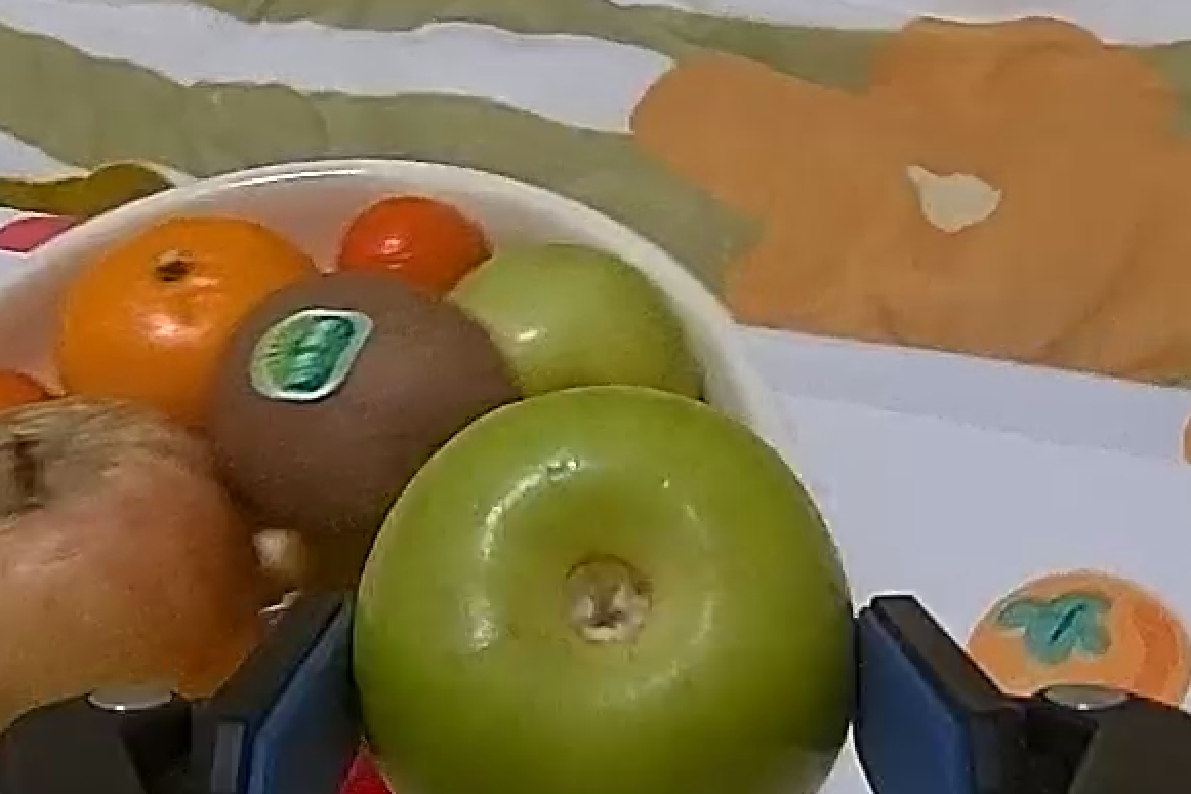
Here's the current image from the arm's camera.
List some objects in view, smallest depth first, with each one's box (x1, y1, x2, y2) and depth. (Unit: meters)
- brown kiwi: [205, 273, 519, 552]; 0.248 m
- orange fruit: [55, 215, 318, 427]; 0.298 m
- red cherry tomato: [336, 195, 492, 295]; 0.324 m

